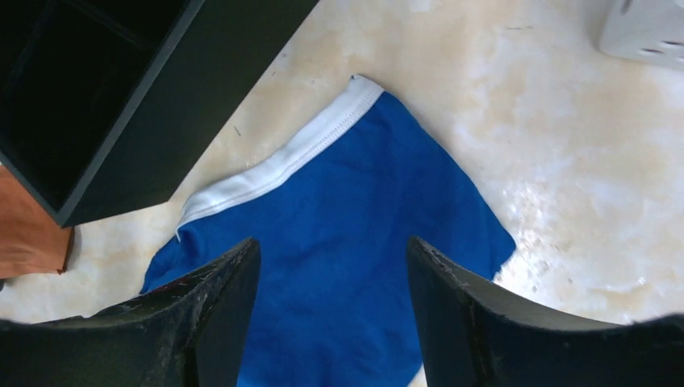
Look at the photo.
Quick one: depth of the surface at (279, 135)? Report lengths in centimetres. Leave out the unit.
21.8
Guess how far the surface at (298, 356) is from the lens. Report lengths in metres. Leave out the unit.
0.217
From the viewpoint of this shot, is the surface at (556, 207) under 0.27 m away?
Yes.
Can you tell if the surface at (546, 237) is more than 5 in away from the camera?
Yes.
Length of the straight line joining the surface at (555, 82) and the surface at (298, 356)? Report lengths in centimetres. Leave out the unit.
21.2
